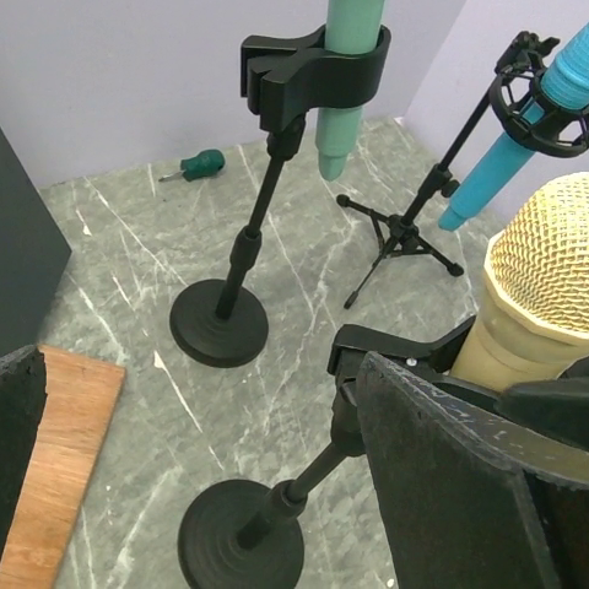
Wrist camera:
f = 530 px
Q1. hey, quick one: if someone slid the mint-green microphone over to the wooden board at <84, 379>, would it be getting closer to the camera or farther from it?
A1. Farther

Q2. Which horizontal direction does the mint-green microphone take toward the wooden board at <84, 379> in this image, right or left?
A2. Left

